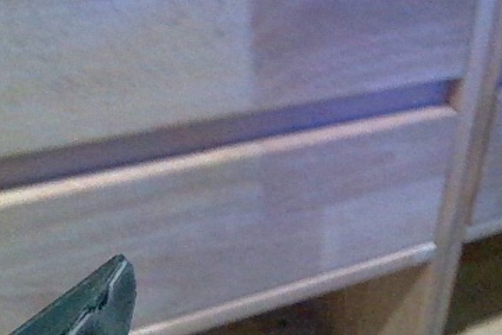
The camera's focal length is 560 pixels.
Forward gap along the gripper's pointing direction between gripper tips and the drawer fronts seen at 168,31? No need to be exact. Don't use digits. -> two hundred twenty-four millimetres
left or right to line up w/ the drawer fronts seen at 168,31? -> left
